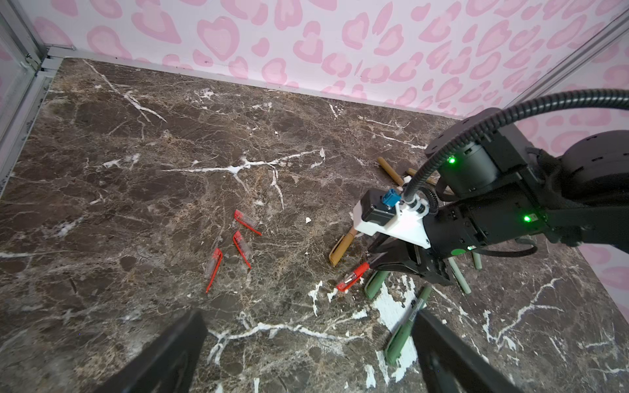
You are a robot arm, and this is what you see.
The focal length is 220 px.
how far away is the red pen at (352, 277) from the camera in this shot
33.1 cm
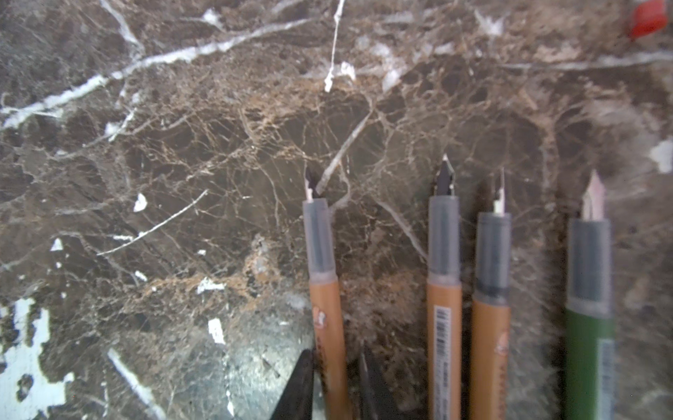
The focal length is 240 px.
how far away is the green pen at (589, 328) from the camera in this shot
8.0 cm
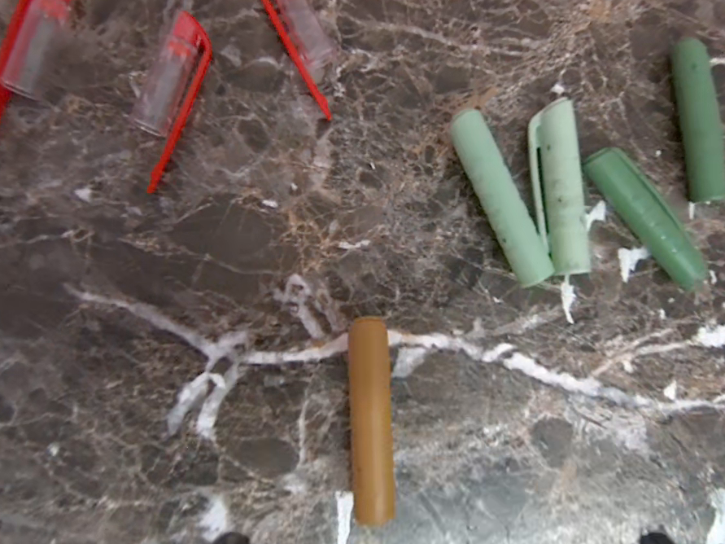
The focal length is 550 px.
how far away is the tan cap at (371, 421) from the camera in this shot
17.0 cm
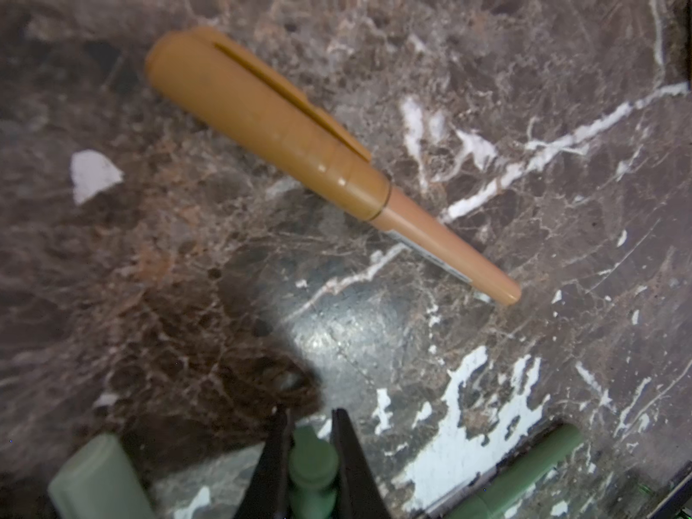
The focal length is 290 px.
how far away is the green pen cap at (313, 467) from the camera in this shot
6.7 cm
